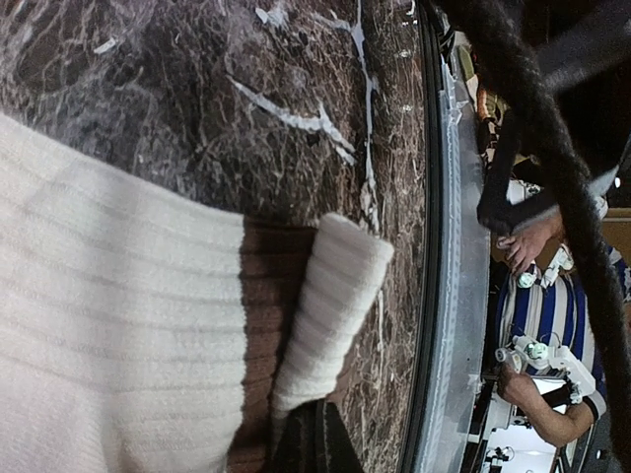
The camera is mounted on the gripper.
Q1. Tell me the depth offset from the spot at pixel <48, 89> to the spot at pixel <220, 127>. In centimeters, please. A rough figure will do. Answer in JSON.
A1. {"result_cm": 4}

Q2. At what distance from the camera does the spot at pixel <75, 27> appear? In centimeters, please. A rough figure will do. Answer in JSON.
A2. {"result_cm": 5}

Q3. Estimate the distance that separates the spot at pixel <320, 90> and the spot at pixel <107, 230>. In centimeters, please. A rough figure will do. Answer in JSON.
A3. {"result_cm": 10}

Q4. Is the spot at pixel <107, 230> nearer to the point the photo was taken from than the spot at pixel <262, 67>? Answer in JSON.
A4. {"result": true}

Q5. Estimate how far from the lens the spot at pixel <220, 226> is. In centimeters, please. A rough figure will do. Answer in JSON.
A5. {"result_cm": 8}

